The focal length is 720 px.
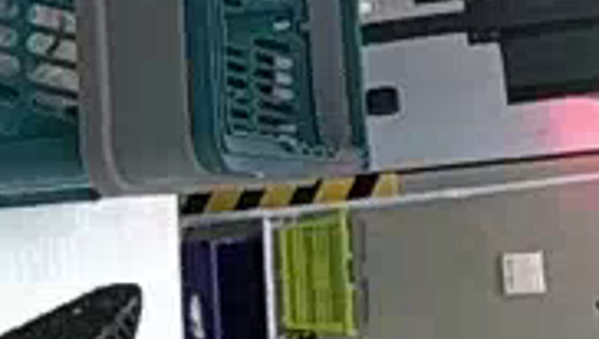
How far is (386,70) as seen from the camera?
7.718 feet

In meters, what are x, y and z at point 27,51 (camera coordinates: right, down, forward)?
(-0.116, -0.052, 0.331)

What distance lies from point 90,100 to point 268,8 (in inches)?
12.58

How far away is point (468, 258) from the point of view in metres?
2.25

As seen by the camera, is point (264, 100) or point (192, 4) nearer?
point (192, 4)

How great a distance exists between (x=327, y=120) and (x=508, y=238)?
177.4 cm

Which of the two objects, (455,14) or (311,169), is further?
(455,14)

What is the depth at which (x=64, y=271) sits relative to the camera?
0.64m

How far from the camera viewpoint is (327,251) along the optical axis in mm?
2061

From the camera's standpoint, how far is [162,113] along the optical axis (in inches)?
11.79

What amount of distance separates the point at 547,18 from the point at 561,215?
88.6 centimetres

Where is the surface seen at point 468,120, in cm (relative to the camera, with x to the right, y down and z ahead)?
(55.2, -15.8, 227.1)

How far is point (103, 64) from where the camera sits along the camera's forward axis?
0.30 m

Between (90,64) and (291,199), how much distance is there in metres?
2.12

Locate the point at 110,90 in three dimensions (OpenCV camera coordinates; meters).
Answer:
(-0.075, -0.033, 0.304)

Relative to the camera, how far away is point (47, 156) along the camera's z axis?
315 mm

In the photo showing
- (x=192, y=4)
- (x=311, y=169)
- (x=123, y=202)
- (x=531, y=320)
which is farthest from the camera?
(x=531, y=320)

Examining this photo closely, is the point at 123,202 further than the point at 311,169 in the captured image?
Yes

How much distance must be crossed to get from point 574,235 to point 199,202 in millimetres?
1238

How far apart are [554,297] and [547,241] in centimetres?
17.2

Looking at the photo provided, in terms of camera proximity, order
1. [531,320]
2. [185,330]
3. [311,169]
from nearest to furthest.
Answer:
[311,169]
[185,330]
[531,320]

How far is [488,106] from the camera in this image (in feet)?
7.39

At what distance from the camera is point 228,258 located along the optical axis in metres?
2.14
